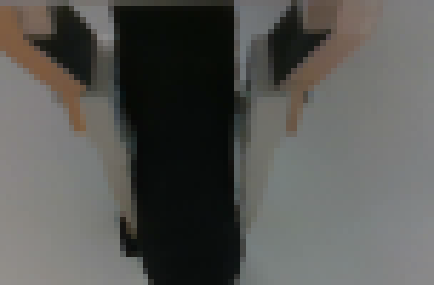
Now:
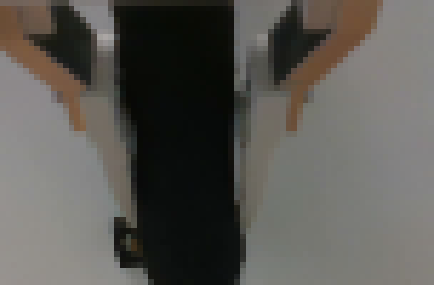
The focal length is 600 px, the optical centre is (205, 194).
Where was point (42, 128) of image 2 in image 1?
out of view
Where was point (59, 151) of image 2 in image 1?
out of view
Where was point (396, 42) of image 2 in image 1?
out of view
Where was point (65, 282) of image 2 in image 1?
out of view
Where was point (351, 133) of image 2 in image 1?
out of view
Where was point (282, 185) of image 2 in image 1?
out of view
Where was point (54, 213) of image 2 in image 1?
out of view
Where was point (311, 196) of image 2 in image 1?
out of view
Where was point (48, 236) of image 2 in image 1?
out of view
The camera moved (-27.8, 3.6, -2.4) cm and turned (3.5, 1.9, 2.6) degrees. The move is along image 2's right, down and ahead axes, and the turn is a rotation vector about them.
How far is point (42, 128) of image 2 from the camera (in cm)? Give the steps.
Same point in image 1: out of view, so can't triangulate
Depth by eye ≈ 24.6 cm
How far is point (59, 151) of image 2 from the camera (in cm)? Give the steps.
Same point in image 1: out of view, so can't triangulate
Depth by eye ≈ 25.1 cm
